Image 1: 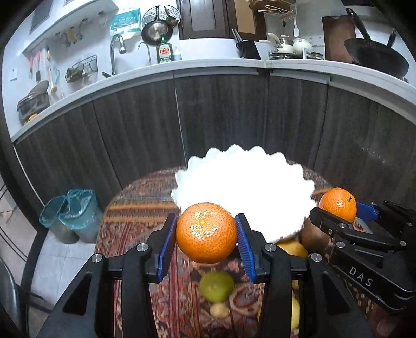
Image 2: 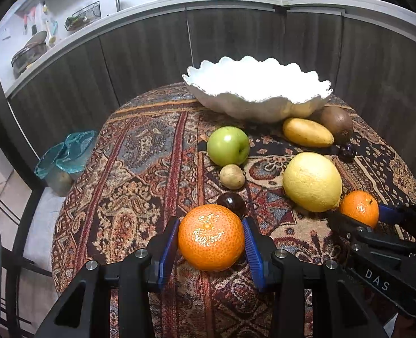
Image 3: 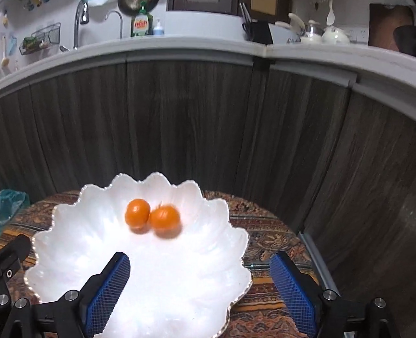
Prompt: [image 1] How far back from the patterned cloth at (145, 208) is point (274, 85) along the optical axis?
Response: 256 mm.

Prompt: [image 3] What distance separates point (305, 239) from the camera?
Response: 399 mm.

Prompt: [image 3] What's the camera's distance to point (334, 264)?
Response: 288 mm.

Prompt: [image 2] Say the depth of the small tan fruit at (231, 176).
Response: 171 mm.

